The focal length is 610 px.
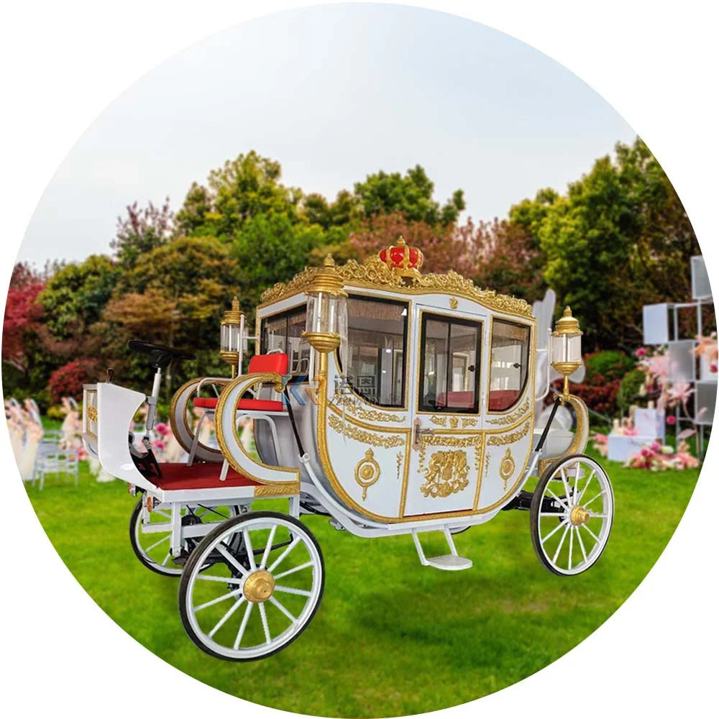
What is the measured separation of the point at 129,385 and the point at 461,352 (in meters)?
3.57

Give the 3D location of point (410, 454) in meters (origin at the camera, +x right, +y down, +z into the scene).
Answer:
(0.30, 0.55, 3.49)

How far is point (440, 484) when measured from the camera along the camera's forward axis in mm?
3645

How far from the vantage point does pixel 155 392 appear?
10.4 ft

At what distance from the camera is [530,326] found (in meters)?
4.11

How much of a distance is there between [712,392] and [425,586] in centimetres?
240

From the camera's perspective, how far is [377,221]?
283 inches

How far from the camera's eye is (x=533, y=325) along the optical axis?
4117 mm

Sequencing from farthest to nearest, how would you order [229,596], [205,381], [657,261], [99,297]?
[99,297]
[657,261]
[205,381]
[229,596]

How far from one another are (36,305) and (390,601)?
12.5 ft

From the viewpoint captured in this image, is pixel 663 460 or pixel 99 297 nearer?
pixel 663 460

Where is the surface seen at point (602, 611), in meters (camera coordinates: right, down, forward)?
(1.50, 1.56, 3.74)

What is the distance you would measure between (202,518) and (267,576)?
1.27 metres

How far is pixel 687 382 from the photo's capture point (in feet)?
14.3

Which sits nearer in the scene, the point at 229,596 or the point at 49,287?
the point at 229,596

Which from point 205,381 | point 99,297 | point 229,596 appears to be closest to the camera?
point 229,596

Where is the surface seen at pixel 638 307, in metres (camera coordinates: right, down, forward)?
(2.24, -0.42, 4.87)

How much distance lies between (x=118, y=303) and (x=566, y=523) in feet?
15.0

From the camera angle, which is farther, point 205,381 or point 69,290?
point 69,290

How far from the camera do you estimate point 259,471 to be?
304 centimetres

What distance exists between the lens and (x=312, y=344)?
9.95 feet

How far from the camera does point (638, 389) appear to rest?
490 centimetres

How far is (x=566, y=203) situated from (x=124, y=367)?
490cm
